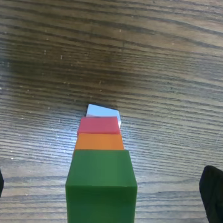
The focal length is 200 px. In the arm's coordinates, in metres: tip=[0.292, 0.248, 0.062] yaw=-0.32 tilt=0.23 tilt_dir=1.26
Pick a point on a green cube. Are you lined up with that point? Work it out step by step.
Green cube: pixel (101, 179)
Going straight down, the gripper lands at: (100, 175)
Offset right in the picture: about 0.001 m
Offset up in the picture: about 0.011 m
Picture right, in the arm's axes = (cos(yaw), sin(yaw)) = (cos(-0.32), sin(-0.32)) = (0.949, -0.315)
Picture up, in the arm's axes = (-sin(yaw), cos(yaw)) = (0.315, 0.949)
Move = offset right * picture right + offset up * picture up = 0.001 * (0.949, -0.315) + 0.011 * (0.315, 0.949) = (0.004, 0.010) m
New position = tip + move = (0.292, 0.248) + (0.004, 0.010) = (0.296, 0.258) m
Length of the move = sqrt(0.004^2 + 0.010^2) = 0.011 m
Lined up (within 0.02 m)? 0.011 < 0.02, so yes
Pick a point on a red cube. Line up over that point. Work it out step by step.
Red cube: pixel (99, 125)
Going straight down, the gripper lands at: (100, 175)
Offset right in the picture: about -0.001 m
Offset up in the picture: about 0.013 m
Picture right, in the arm's axes = (cos(yaw), sin(yaw)) = (cos(-0.32), sin(-0.32)) = (0.949, -0.315)
Picture up, in the arm's axes = (-sin(yaw), cos(yaw)) = (0.315, 0.949)
Move = offset right * picture right + offset up * picture up = -0.001 * (0.949, -0.315) + 0.013 * (0.315, 0.949) = (0.003, 0.013) m
New position = tip + move = (0.292, 0.248) + (0.003, 0.013) = (0.295, 0.261) m
Length of the move = sqrt(0.003^2 + 0.013^2) = 0.013 m
Already lined up (within 0.02 m)? 0.013 < 0.02, so yes
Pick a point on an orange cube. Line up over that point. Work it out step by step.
Orange cube: pixel (98, 142)
Going straight down, the gripper lands at: (100, 175)
Offset right in the picture: about -0.002 m
Offset up in the picture: about 0.012 m
Picture right, in the arm's axes = (cos(yaw), sin(yaw)) = (cos(-0.32), sin(-0.32)) = (0.949, -0.315)
Picture up, in the arm's axes = (-sin(yaw), cos(yaw)) = (0.315, 0.949)
Move = offset right * picture right + offset up * picture up = -0.002 * (0.949, -0.315) + 0.012 * (0.315, 0.949) = (0.002, 0.012) m
New position = tip + move = (0.292, 0.248) + (0.002, 0.012) = (0.294, 0.260) m
Length of the move = sqrt(0.002^2 + 0.012^2) = 0.012 m
Already lined up (within 0.02 m)? 0.012 < 0.02, so yes
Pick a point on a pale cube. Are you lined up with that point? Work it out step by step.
Pale cube: pixel (103, 111)
Going straight down, the gripper lands at: (100, 175)
Offset right in the picture: about 0.001 m
Offset up in the picture: about 0.013 m
Picture right, in the arm's axes = (cos(yaw), sin(yaw)) = (cos(-0.32), sin(-0.32)) = (0.949, -0.315)
Picture up, in the arm's axes = (-sin(yaw), cos(yaw)) = (0.315, 0.949)
Move = offset right * picture right + offset up * picture up = 0.001 * (0.949, -0.315) + 0.013 * (0.315, 0.949) = (0.005, 0.012) m
New position = tip + move = (0.292, 0.248) + (0.005, 0.012) = (0.297, 0.260) m
Length of the move = sqrt(0.005^2 + 0.012^2) = 0.013 m
Lined up (within 0.02 m)? 0.013 < 0.02, so yes
